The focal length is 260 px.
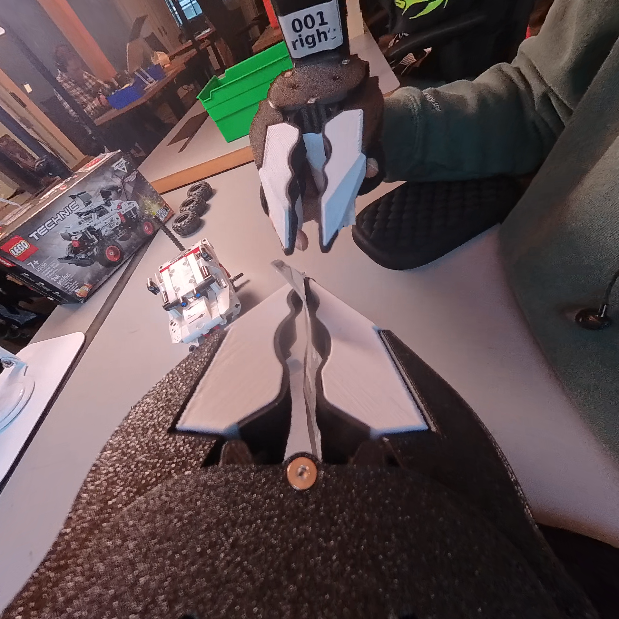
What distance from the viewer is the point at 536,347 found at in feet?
0.67

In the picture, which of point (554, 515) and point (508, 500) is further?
point (554, 515)

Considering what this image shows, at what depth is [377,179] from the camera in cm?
21.6

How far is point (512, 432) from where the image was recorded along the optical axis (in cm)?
17.9

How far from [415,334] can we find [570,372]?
0.10 m

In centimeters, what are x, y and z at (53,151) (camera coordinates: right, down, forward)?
(-353.9, -218.5, 358.9)

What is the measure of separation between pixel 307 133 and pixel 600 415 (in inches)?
10.55

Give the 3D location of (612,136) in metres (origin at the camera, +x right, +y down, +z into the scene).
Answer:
(0.186, -0.106, 0.159)

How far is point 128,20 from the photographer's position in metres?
3.36

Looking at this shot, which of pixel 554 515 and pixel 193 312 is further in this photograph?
pixel 193 312

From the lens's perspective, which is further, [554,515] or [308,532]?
[554,515]

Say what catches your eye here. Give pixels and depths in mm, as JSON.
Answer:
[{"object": "grey table", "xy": [402, 301], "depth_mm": 268}, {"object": "white spotted lego truck", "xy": [194, 298], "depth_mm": 259}, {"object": "green bin", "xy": [244, 97], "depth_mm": 576}, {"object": "thin silvery sticker sheet", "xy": [289, 270], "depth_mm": 141}]

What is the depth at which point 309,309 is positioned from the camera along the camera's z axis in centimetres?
12.2

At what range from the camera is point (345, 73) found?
0.18m

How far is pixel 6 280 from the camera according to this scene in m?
1.70

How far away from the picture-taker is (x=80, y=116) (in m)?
1.66

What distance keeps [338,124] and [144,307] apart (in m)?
0.40
